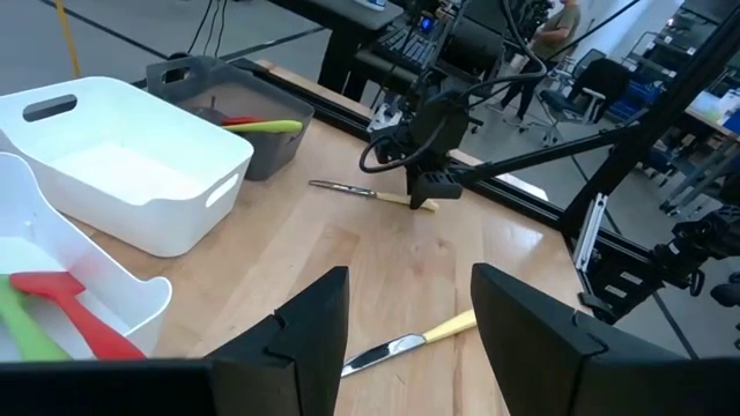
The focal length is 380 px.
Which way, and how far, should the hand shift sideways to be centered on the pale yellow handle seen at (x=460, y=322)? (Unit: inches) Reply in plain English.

For the fingers to line up with the pale yellow handle seen at (x=460, y=322), the hand should shift 3.5 inches right.

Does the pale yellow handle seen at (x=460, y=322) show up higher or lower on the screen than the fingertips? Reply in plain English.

In the picture, the pale yellow handle seen at (x=460, y=322) appears lower than the fingertips.

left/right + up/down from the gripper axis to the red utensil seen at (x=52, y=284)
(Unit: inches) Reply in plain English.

To center the red utensil seen at (x=52, y=284) on the tool axis, the gripper moves 9.2 inches left and 3.2 inches down.

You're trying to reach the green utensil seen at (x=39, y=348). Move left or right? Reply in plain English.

Horizontally, the green utensil seen at (x=39, y=348) is offset from the gripper to the left.

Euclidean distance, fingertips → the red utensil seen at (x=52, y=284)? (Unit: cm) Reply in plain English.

The red utensil seen at (x=52, y=284) is located 28.0 centimeters from the end effector's fingertips.

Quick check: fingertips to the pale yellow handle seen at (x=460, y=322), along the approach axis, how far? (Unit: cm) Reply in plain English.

Looking down the gripper's axis, the fingertips are behind the pale yellow handle seen at (x=460, y=322) by 25.6 centimeters.

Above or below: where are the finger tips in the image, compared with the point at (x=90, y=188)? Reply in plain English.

The finger tips appear below the point at (x=90, y=188) in the image.

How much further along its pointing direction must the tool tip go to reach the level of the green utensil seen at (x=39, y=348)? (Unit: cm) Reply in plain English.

Projected onto the approach axis, the distance from the fingertips to the green utensil seen at (x=39, y=348) comes to 5.6 centimeters.

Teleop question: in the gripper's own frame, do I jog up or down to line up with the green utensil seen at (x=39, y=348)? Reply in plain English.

For pointing at the green utensil seen at (x=39, y=348), the required vertical shift in the gripper's frame is down.

